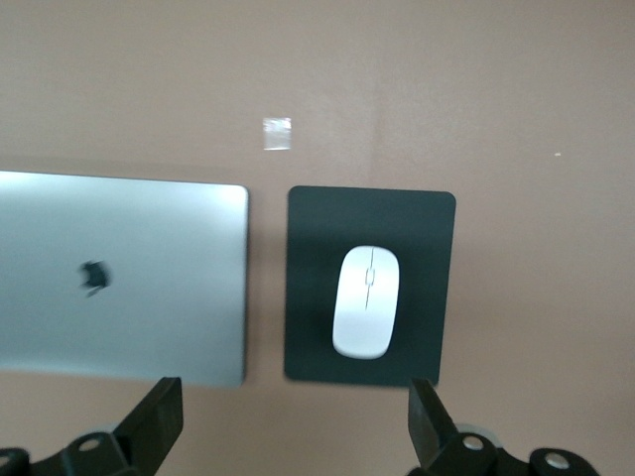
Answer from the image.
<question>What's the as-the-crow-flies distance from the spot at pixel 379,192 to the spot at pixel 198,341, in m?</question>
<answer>Just about 0.238 meters.</answer>
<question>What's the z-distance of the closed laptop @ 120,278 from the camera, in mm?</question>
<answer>Close to 389 millimeters.</answer>
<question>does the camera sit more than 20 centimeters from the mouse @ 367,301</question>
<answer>yes</answer>
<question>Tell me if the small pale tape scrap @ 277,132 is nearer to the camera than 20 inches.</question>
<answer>yes</answer>
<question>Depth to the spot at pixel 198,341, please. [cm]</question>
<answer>I'd estimate 39.6 centimeters.</answer>
